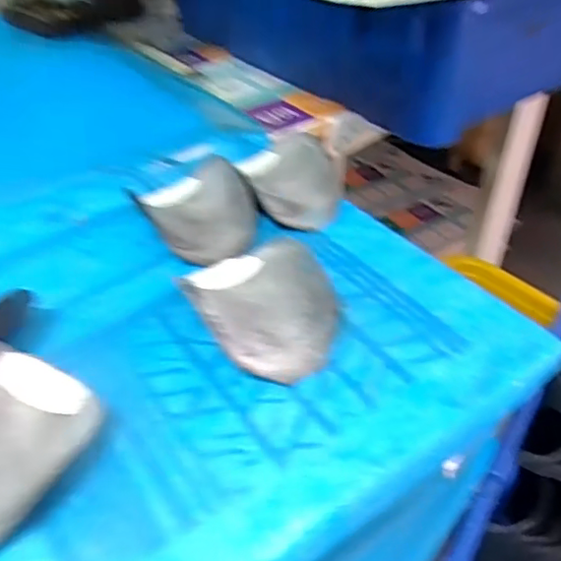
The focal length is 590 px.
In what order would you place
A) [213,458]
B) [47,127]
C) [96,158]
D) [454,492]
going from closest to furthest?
1. [213,458]
2. [454,492]
3. [96,158]
4. [47,127]

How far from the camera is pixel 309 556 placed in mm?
338

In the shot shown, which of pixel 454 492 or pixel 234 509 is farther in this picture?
pixel 454 492

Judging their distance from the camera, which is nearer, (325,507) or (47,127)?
(325,507)

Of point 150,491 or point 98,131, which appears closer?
point 150,491

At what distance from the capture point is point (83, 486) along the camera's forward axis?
358 millimetres

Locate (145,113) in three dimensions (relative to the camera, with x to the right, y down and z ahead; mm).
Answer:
(-182, -225, 794)

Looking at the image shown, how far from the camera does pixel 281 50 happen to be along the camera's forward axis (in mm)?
847

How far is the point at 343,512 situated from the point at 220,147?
0.455 metres

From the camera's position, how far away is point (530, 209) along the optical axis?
6.332 ft

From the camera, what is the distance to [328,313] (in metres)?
0.445

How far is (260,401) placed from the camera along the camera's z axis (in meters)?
0.407

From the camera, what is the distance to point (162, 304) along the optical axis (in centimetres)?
48.2

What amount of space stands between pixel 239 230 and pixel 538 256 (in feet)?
5.514

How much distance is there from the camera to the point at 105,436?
38.7 centimetres

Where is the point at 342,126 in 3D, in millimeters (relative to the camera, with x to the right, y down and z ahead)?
(82, -202, 774)

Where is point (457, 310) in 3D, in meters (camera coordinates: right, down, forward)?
(0.142, 0.024, 0.475)

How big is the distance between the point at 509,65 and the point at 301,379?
495 millimetres

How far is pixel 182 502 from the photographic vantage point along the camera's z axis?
0.351 metres

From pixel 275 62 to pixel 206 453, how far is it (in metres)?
0.656

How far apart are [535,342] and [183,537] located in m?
0.293

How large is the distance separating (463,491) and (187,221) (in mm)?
336

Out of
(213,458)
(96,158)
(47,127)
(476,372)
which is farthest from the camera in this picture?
(47,127)
